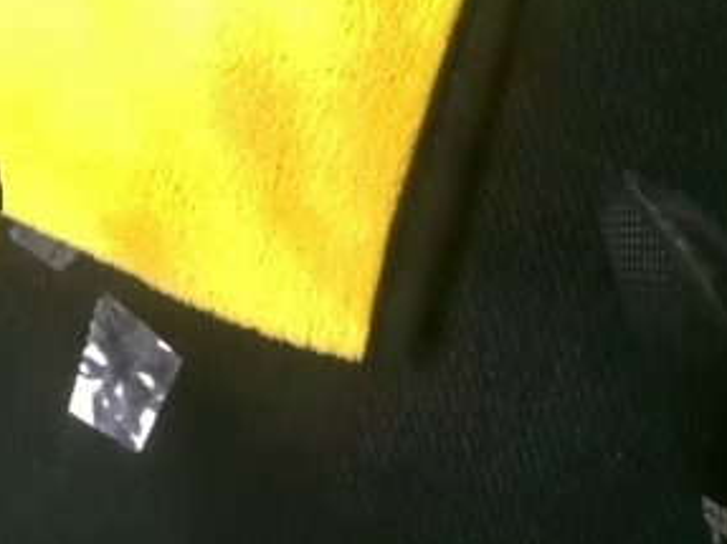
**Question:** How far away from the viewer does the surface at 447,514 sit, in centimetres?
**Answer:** 15.6

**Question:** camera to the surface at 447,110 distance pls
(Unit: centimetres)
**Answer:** 14.2

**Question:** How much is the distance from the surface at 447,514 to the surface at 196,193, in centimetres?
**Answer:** 7.4

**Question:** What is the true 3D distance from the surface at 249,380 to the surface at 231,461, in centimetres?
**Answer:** 1.7

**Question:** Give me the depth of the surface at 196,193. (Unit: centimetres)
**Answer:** 14.8

